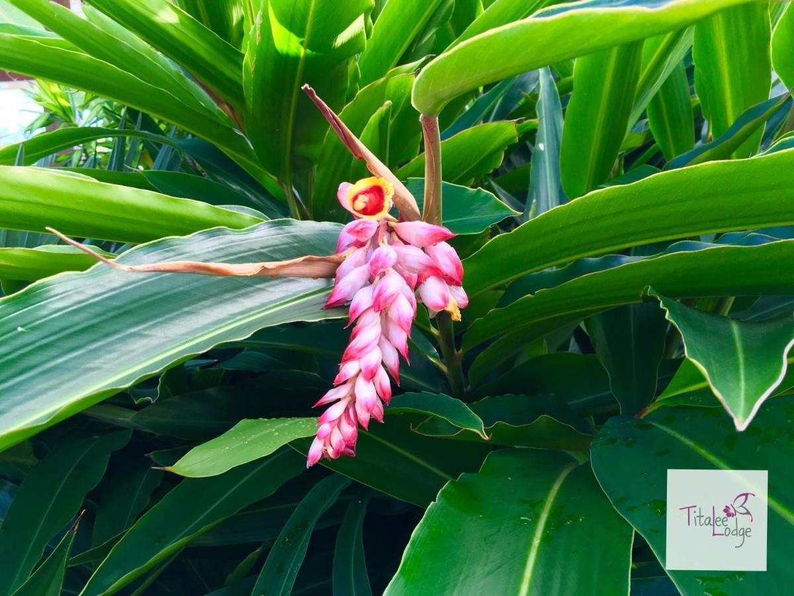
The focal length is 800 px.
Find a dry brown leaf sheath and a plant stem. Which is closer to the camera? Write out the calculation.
Dry brown leaf sheath: at (225, 267), depth ≈ 46.8 cm
Plant stem: at (432, 170), depth ≈ 53.0 cm
Compare the depths: 46.8 < 53.0
Answer: dry brown leaf sheath
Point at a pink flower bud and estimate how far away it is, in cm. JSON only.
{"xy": [421, 233], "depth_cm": 52.1}
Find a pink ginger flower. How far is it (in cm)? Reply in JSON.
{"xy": [381, 308], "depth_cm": 51.7}
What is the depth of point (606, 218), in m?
0.604
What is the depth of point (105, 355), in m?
0.514
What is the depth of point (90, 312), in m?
0.531
